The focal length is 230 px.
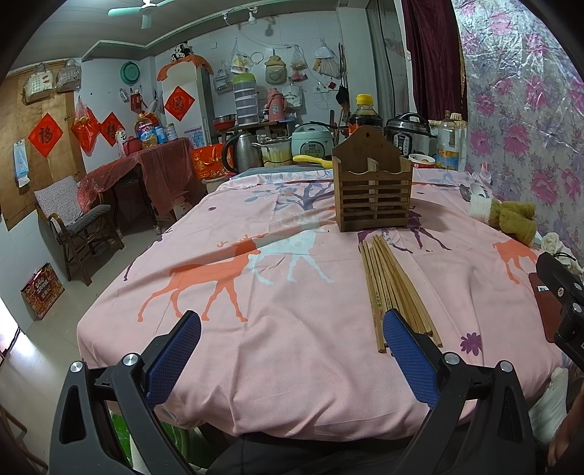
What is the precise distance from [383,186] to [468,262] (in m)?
0.205

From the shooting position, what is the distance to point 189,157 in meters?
1.960

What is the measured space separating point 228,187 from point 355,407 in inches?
29.94

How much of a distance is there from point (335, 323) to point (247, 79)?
2418 mm

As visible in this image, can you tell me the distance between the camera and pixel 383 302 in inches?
10.25

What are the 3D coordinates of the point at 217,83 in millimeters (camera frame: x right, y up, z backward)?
(-911, 1987, -2050)

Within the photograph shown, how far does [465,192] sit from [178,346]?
29.93 inches

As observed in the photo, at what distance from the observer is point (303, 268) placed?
1.115 ft

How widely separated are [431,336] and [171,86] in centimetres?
300.4

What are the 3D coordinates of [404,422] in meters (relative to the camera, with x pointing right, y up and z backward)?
(0.098, -0.152, -0.134)

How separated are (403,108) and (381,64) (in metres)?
0.601

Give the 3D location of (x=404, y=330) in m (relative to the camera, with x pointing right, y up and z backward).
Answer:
(0.050, -0.037, -0.088)

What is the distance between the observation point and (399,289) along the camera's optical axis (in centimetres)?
27.0

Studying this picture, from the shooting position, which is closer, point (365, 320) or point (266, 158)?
point (365, 320)

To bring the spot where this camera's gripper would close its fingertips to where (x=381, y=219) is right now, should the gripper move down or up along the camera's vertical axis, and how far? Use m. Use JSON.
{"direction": "up", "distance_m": 0.091}

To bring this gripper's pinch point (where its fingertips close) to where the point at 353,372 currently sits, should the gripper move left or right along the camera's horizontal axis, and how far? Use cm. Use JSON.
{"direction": "right", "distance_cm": 5.9}

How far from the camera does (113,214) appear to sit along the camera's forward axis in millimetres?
1633

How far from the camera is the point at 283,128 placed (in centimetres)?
208.3

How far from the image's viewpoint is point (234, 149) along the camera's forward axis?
107.8 centimetres

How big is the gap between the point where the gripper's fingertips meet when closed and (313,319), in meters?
0.135

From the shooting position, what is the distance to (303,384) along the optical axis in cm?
18.4

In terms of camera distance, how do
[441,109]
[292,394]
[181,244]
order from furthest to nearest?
1. [441,109]
2. [181,244]
3. [292,394]

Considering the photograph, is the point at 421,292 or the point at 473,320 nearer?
the point at 473,320

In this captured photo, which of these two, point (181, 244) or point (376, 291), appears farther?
point (181, 244)

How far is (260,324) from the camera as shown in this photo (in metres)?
0.254

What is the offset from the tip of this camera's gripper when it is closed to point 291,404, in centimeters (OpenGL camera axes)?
(-0.2, -10.5, -3.6)

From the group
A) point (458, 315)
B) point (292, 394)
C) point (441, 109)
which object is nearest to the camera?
point (292, 394)
